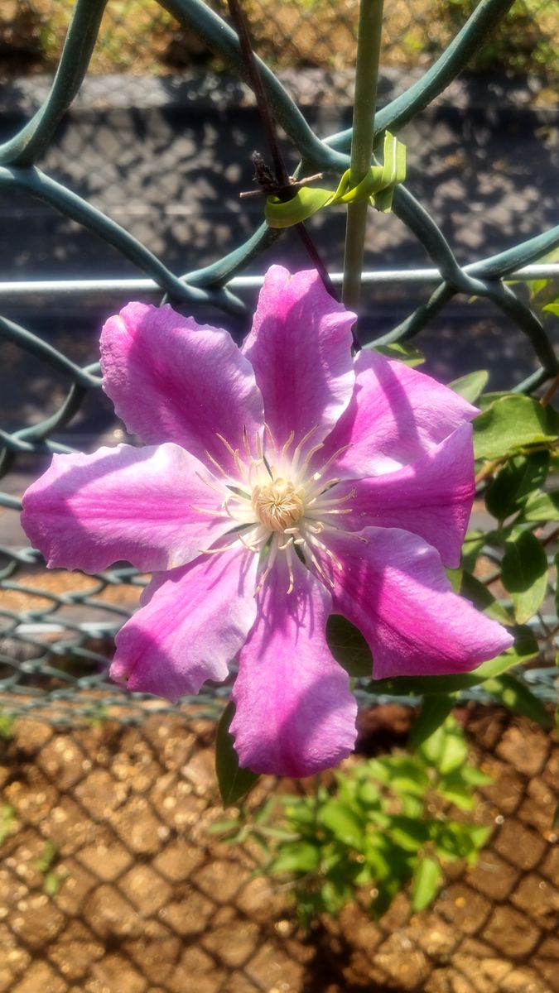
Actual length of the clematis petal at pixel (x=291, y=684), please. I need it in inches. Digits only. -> 2.1
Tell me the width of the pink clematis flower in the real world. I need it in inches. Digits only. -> 4.6
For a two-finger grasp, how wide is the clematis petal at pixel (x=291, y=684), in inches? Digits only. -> 1.1
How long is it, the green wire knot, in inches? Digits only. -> 1.3
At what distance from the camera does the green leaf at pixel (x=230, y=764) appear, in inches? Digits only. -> 12.8
